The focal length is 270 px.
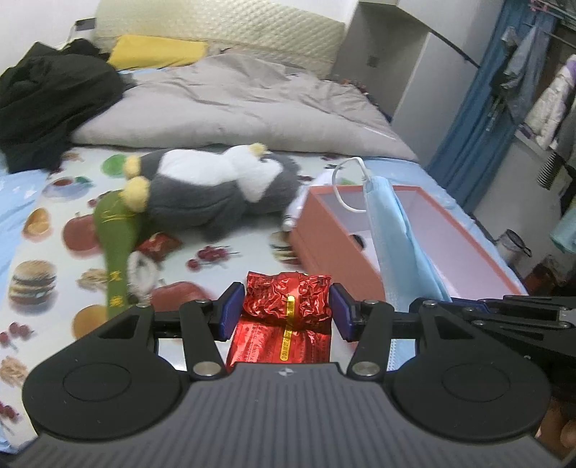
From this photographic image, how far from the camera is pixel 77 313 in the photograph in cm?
26.7

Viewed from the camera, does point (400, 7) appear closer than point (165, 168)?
No

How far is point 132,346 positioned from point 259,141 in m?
0.673

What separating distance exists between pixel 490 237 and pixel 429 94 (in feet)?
4.490

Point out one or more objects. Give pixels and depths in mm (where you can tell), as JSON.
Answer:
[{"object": "yellow pillow", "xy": [154, 54], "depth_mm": 1242}, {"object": "crinkled red foil packet", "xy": [288, 301], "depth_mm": 143}, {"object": "white ring", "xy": [141, 275]}, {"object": "grey quilt", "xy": [233, 104], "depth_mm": 741}, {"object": "small red snack packet", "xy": [159, 246], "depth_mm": 370}, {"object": "green club-shaped cushion", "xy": [117, 234], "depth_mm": 340}]

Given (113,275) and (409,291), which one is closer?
(409,291)

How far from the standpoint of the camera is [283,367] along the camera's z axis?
0.061m

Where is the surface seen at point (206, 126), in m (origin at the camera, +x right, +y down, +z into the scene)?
(-0.199, -0.243, 0.611)

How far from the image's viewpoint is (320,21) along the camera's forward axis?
156.5 centimetres

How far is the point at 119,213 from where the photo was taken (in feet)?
1.171

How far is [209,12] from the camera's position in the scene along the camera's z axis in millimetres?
1337

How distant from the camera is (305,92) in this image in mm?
1033

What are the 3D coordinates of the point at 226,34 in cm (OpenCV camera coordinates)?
(-41.7, -131.9, 148.1)

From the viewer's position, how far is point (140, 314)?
0.085 m

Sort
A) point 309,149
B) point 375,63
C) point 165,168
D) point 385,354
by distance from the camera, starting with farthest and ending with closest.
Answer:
point 375,63 → point 309,149 → point 165,168 → point 385,354

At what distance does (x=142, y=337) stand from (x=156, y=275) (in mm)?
327

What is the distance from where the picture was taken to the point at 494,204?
1.904 metres

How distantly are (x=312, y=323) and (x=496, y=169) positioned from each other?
2.552 meters
